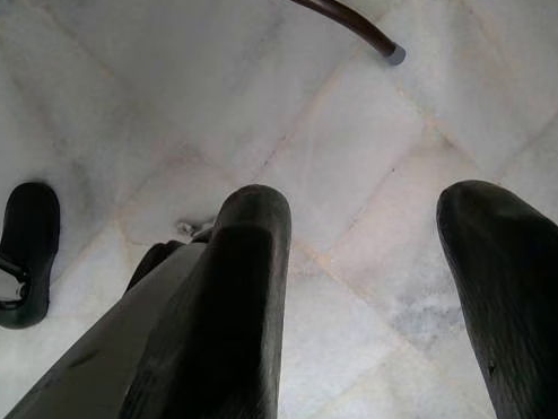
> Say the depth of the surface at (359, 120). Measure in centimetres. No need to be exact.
62 cm
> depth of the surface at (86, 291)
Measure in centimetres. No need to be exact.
63 cm
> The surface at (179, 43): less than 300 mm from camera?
no
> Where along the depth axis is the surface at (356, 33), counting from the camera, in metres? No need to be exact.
0.57 m
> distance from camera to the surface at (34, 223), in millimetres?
602 mm
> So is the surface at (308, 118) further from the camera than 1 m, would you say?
no
